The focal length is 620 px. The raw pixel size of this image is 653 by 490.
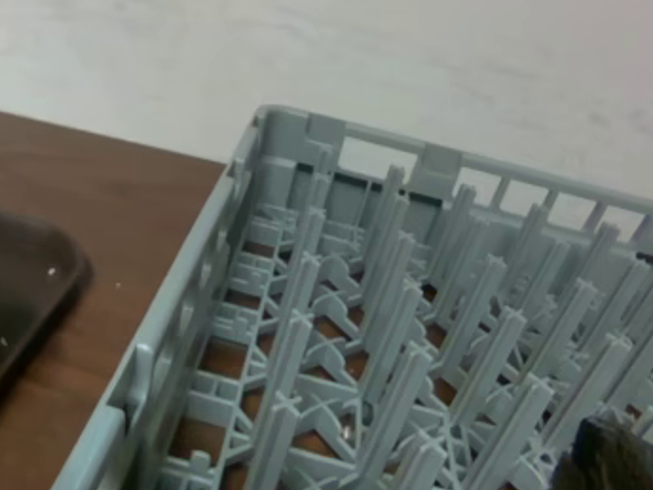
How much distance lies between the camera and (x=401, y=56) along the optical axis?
0.570 metres

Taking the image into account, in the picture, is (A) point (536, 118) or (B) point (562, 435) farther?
(A) point (536, 118)

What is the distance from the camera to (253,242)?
491 mm

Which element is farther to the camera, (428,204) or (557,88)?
(557,88)

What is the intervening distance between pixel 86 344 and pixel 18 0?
14.57 inches

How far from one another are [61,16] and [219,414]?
42.1 centimetres

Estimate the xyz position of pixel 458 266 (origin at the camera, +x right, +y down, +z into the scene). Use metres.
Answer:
(0.087, 0.015, 0.429)

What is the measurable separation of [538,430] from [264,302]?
177mm

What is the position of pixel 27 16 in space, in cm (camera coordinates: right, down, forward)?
(-27.7, -21.2, 54.0)

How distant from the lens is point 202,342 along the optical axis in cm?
33.8

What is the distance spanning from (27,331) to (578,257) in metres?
0.425

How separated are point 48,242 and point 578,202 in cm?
45.4

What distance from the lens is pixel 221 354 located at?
35.9 cm

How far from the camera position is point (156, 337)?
0.708 ft

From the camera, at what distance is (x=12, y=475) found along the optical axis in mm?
257

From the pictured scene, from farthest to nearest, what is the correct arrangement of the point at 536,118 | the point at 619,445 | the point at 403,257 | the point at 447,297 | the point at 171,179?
the point at 536,118
the point at 171,179
the point at 447,297
the point at 403,257
the point at 619,445

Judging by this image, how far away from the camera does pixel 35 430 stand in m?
0.281

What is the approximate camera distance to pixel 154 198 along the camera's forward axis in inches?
20.31

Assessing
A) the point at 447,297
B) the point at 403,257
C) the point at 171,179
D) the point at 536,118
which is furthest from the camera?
the point at 536,118

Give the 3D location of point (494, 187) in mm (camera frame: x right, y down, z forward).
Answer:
(151, -53, 587)

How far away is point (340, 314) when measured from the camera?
41.0cm

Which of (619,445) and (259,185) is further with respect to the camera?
(259,185)

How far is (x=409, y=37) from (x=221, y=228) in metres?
0.314
